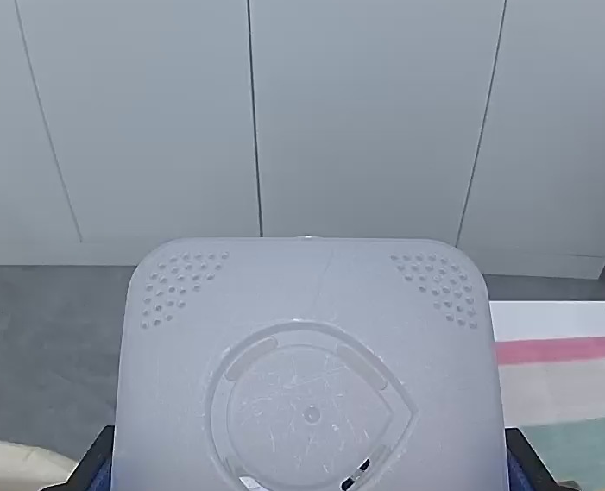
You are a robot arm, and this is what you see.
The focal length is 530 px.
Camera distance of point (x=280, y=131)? Approximately 42.0 inches.
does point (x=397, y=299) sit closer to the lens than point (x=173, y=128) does Yes.
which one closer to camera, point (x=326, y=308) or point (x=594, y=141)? Point (x=326, y=308).
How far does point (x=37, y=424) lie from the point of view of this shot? Approximately 38.6 inches.
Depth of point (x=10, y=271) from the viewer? Approximately 52.4 inches.
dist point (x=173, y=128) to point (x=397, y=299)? Approximately 40.8 inches.
